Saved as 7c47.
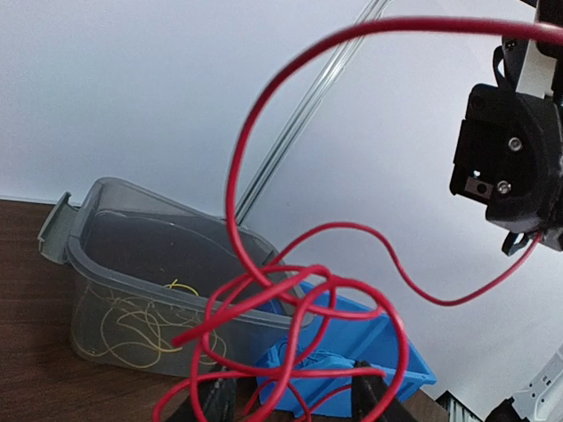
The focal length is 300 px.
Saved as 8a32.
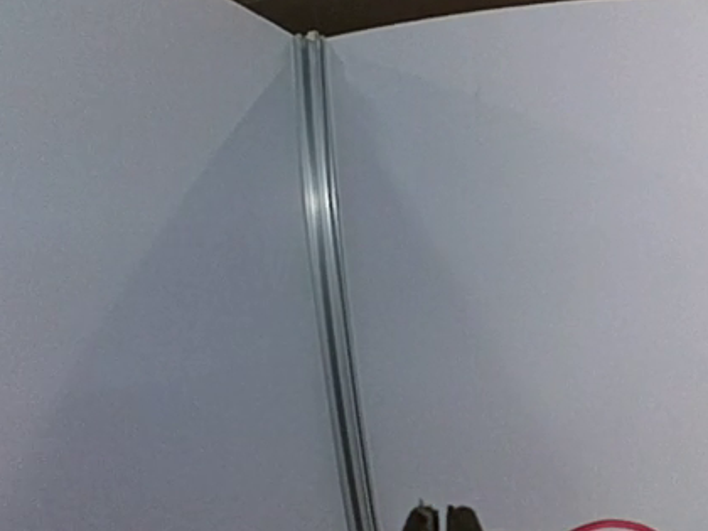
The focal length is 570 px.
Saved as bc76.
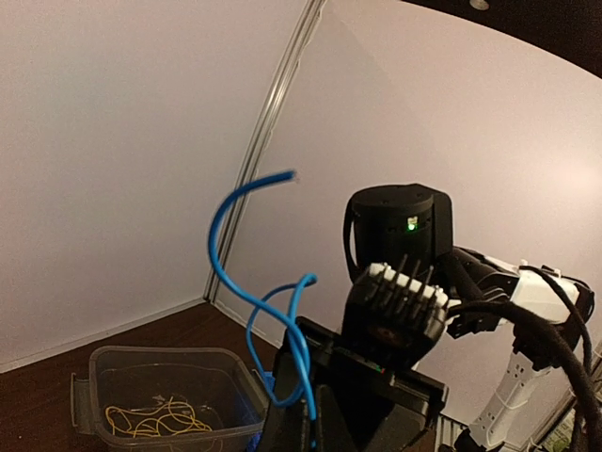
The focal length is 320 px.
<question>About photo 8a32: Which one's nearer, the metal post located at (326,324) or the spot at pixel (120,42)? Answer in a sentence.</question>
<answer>The spot at pixel (120,42) is closer to the camera.</answer>
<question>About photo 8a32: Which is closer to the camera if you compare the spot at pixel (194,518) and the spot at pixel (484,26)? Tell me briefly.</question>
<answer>Should be the spot at pixel (194,518).</answer>
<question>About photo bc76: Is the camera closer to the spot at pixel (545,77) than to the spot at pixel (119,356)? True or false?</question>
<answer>false</answer>
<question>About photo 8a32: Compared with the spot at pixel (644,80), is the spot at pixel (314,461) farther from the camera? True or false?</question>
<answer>true</answer>
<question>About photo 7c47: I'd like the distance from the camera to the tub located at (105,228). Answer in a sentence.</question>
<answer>That's 30.9cm.</answer>
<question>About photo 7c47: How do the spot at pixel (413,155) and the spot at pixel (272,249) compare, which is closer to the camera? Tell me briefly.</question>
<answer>The spot at pixel (272,249).</answer>
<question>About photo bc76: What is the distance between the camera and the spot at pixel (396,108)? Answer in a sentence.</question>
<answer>I'd say 68.3cm.</answer>
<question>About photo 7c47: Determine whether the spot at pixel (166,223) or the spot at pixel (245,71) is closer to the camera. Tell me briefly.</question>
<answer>Looks like the spot at pixel (166,223).</answer>
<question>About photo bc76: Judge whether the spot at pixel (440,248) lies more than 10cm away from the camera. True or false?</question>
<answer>true</answer>
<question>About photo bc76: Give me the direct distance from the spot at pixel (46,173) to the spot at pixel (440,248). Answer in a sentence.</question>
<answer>My estimate is 52.1cm.</answer>
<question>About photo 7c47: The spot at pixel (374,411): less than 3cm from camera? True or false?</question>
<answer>false</answer>
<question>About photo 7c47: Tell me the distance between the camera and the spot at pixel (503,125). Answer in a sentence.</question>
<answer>Its depth is about 11.6cm.</answer>
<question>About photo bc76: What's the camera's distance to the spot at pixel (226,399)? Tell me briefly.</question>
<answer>Maybe 47.9cm.</answer>
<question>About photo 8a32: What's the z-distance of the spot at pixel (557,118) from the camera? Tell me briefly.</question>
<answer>Close to 55.8cm.</answer>
